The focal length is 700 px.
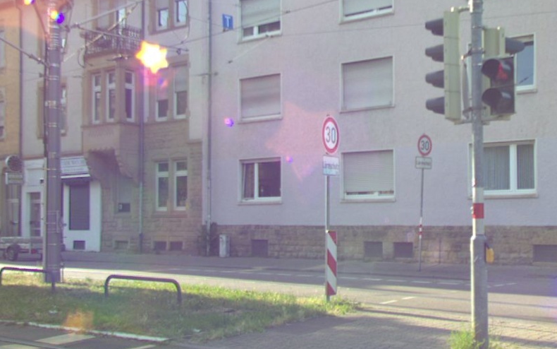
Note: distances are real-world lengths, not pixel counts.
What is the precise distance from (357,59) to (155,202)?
10.8 m

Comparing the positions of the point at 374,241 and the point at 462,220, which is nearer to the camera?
the point at 462,220

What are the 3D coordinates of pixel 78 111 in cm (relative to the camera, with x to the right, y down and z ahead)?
(-862, -262, 3181)

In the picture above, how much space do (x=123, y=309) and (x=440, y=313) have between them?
5.00 meters

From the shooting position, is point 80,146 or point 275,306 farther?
point 80,146

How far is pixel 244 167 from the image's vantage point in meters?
25.8

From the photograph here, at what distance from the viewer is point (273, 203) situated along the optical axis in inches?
1165

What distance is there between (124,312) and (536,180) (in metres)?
12.6

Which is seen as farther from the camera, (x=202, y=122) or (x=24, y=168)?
(x=24, y=168)

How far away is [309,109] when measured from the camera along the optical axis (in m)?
23.9

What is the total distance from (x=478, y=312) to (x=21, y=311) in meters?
7.15

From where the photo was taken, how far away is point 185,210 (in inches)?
1072

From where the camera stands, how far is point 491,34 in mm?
6923

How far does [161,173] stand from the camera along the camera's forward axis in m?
30.1

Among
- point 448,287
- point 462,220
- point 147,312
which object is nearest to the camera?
point 147,312

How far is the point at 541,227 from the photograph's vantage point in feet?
61.2

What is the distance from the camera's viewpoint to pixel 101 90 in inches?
1161

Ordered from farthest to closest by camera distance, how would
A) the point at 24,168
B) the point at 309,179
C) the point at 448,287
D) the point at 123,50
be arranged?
the point at 24,168 > the point at 123,50 > the point at 309,179 > the point at 448,287

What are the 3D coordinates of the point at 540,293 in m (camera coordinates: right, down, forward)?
(5.48, 2.41, 14.18)

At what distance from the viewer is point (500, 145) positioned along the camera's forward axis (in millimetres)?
19566

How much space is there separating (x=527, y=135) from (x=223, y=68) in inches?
472

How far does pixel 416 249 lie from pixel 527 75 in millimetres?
7993

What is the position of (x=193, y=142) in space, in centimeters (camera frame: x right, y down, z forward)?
(-317, -119, 2738)
